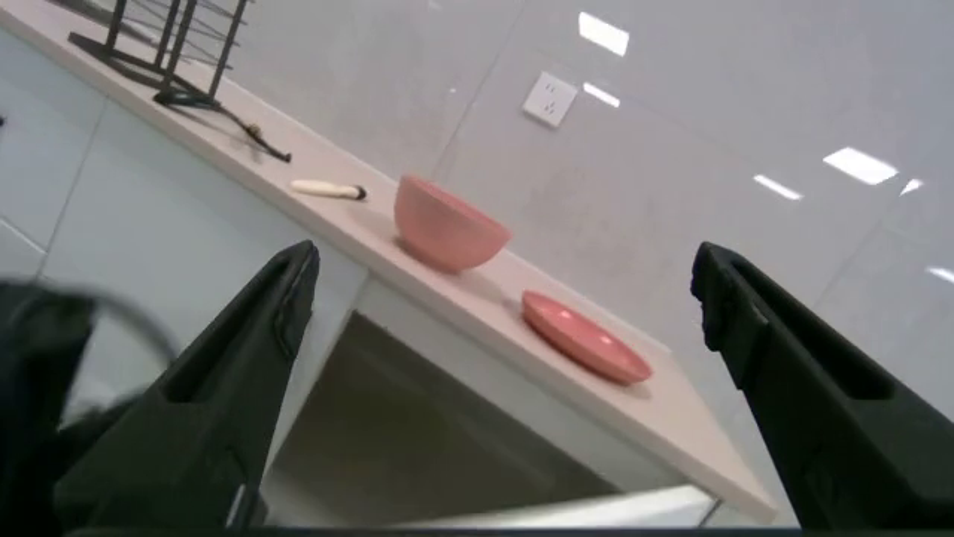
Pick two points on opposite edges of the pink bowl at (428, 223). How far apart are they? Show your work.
Real size ~ 11.9 cm
Endpoints: (395, 204), (489, 258)
Size in pixels = sqrt((489 - 395)**2 + (258 - 204)**2) = 108 px
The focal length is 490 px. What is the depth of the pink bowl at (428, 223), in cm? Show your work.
Depth = focal length * real size / size in pixels = 490 * 11.9 / 108 = 54.0 cm
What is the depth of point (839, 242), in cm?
89.2
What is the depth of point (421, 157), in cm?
109.4
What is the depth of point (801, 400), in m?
0.082
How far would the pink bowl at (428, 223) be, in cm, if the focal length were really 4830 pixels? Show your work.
Depth = focal length * real size / size in pixels = 4830 * 11.9 / 108 = 532.2 cm
